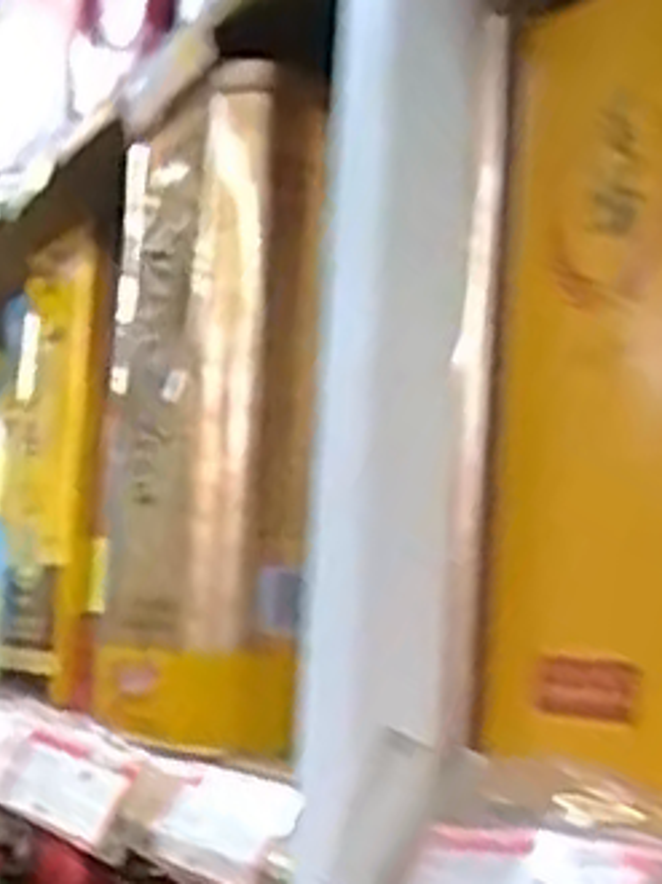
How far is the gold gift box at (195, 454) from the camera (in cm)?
62.3
